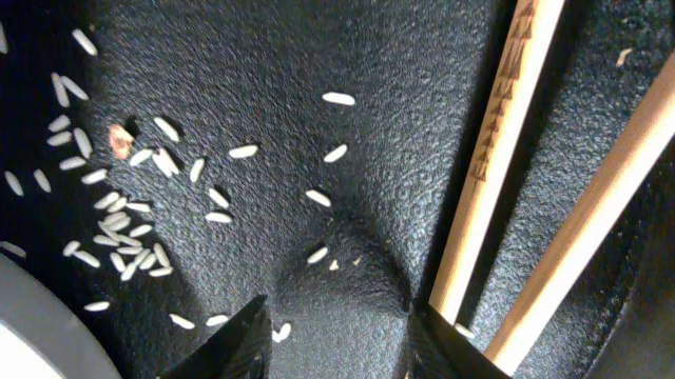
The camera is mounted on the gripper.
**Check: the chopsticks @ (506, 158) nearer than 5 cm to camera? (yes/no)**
No.

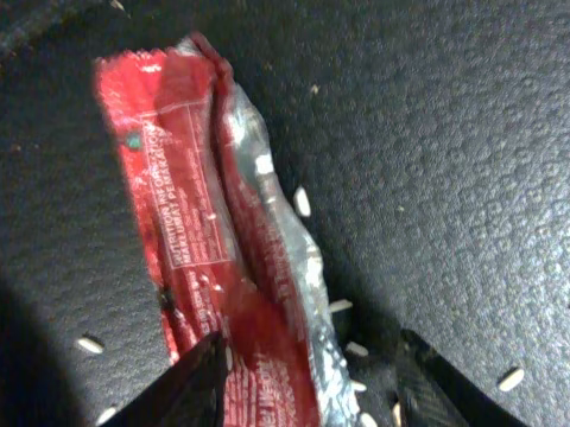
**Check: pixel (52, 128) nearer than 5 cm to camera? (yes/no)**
No.

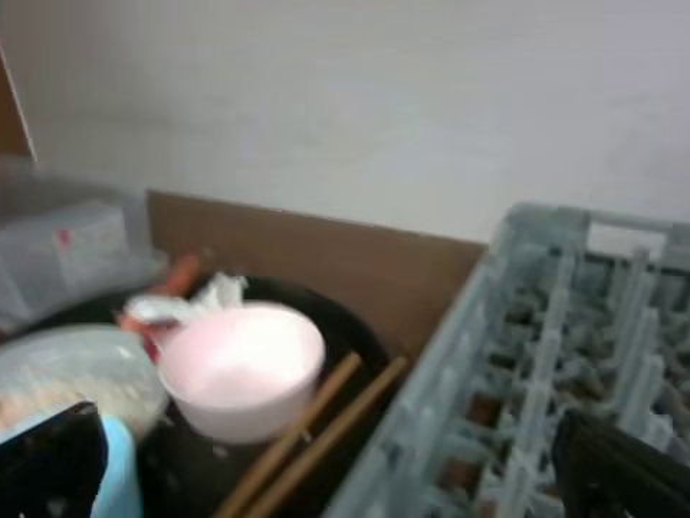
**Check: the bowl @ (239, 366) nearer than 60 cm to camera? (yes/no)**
Yes.

